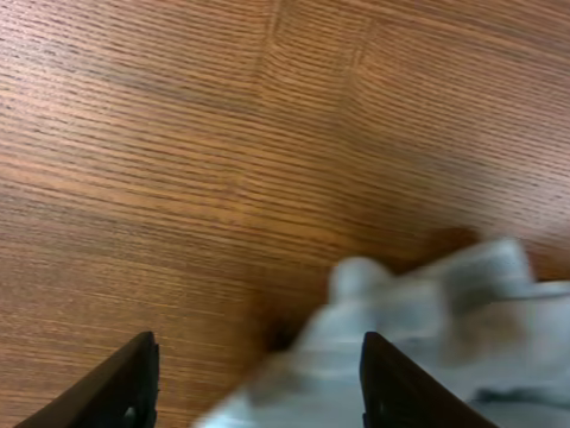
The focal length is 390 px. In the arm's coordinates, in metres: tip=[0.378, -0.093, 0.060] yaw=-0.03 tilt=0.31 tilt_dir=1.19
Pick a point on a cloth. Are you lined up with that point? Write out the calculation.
Cloth: at (525, 344)
Spot straight below the gripper: (243, 265)
Offset right in the picture: about 0.132 m
Offset up in the picture: about -0.039 m
Picture right, in the arm's axes = (cos(yaw), sin(yaw)) = (cos(-0.03), sin(-0.03)) = (1.000, -0.030)
Picture up, in the arm's axes = (-sin(yaw), cos(yaw)) = (0.030, 1.000)
Move = offset right * picture right + offset up * picture up = 0.132 * (1.000, -0.030) + (-0.039) * (0.030, 1.000) = (0.131, -0.043) m
New position = tip + move = (0.378, -0.093) + (0.131, -0.043) = (0.509, -0.136) m
Length of the move = sqrt(0.131^2 + (-0.043)^2) = 0.138 m
Lined up (within 0.02 m)? 0.138 >= 0.02, so no
